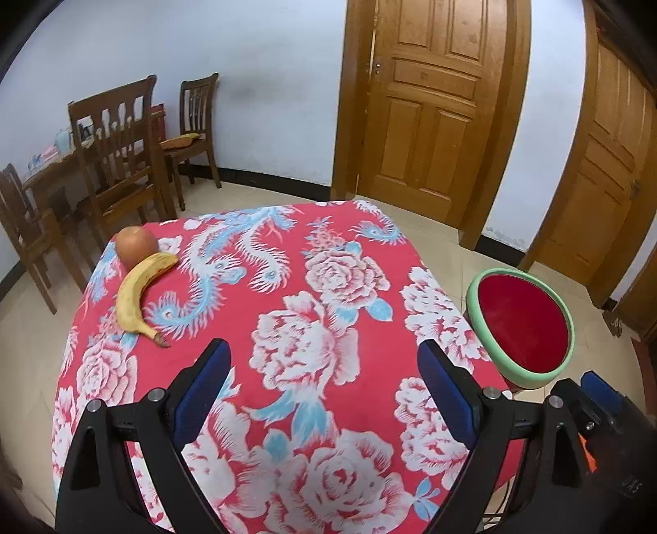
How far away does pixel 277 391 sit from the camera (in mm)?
221

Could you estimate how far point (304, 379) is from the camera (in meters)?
0.233

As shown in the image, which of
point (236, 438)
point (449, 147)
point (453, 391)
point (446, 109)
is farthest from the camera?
point (449, 147)

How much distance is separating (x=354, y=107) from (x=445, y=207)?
86.2 centimetres

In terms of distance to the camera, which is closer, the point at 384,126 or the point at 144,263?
the point at 144,263

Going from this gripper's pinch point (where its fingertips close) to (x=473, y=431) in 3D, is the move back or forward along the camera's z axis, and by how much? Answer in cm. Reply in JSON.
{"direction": "back", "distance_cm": 7.3}

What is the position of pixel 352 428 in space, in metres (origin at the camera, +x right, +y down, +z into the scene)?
(0.023, 0.142, 0.199)

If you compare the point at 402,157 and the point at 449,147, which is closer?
the point at 449,147

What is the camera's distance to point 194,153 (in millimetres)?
1413

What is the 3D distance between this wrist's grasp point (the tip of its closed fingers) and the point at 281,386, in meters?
0.130

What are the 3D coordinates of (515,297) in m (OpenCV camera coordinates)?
(0.401, 0.052, 0.426)

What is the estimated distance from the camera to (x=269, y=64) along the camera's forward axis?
1.138 metres

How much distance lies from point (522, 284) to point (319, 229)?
16.81 inches

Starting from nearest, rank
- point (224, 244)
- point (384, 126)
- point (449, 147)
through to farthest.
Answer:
1. point (224, 244)
2. point (449, 147)
3. point (384, 126)

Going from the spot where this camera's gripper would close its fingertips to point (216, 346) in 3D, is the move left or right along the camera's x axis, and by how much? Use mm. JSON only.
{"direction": "left", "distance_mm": 48}

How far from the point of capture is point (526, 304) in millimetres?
414

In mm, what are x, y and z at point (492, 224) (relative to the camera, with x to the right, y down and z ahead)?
(971, -282, 1234)

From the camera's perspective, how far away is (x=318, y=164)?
1.495 meters

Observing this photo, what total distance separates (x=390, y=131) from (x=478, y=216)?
2.445 feet

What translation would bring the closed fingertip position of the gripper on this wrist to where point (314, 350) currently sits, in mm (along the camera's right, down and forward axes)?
(-13, 48, 129)

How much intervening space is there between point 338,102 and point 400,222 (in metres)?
0.828

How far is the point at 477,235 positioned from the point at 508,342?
1030 millimetres

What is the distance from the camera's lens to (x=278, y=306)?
0.984ft

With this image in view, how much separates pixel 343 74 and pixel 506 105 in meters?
0.872

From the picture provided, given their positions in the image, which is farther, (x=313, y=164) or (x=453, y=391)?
(x=313, y=164)

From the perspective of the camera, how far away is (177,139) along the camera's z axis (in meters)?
1.379

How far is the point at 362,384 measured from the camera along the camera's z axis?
23.4cm
